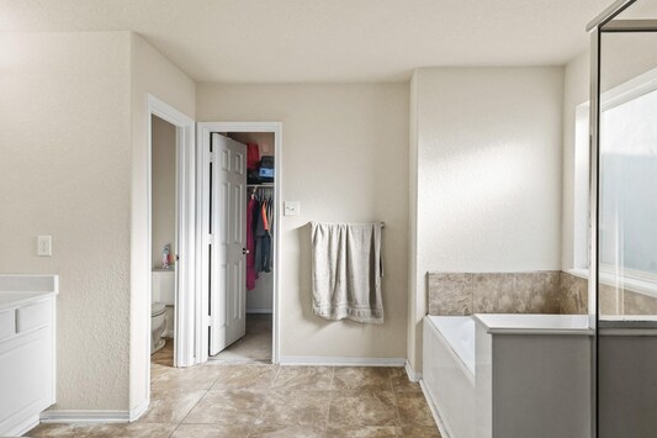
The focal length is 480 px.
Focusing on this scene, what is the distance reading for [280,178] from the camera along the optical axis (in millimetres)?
4024

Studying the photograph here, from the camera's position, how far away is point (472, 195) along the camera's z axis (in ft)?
11.7

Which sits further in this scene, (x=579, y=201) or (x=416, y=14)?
(x=579, y=201)

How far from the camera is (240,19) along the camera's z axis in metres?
2.75

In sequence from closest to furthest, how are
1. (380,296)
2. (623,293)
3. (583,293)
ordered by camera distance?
(623,293) → (583,293) → (380,296)

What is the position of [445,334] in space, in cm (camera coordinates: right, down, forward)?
(73, 72, 294)

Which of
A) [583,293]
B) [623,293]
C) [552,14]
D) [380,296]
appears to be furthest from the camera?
[380,296]

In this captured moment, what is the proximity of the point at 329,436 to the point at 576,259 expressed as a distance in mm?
2111

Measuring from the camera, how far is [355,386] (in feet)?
11.6

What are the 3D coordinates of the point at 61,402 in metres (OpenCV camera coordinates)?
(-1.64, 1.13, 2.99)

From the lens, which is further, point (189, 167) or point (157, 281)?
point (157, 281)

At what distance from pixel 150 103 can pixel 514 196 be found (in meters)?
2.69

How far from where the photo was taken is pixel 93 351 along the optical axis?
9.76ft

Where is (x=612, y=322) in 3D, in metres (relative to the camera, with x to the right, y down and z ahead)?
(0.98, 0.36, 1.61)

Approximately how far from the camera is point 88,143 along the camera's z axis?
2.96m

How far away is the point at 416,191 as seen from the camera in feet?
11.9

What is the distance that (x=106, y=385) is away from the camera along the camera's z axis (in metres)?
2.97

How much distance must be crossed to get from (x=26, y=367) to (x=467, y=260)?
2930 mm

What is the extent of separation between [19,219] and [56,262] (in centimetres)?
35

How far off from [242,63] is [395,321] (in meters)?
2.40

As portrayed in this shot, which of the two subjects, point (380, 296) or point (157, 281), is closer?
point (380, 296)

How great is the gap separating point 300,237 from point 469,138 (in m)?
1.60

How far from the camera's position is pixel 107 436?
2.79m
